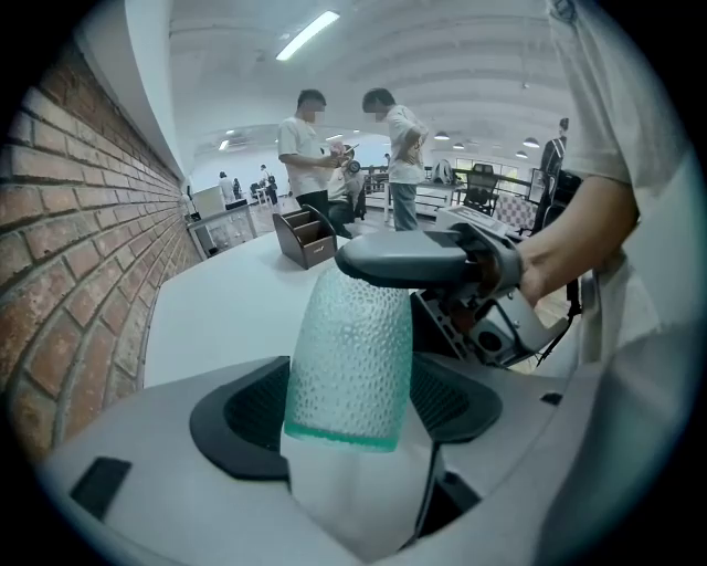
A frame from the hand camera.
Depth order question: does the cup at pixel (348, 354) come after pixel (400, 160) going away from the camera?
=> No
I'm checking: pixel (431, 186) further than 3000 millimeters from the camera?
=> No
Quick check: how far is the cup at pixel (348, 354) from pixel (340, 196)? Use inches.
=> Somewhere around 80.8 inches.
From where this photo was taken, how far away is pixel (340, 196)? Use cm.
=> Somewhere near 185.6 centimeters.
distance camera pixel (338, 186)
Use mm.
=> Pixel (338, 186) sits about 1836 millimeters away.
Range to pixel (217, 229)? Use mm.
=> The camera is 2673 millimeters from pixel (217, 229).
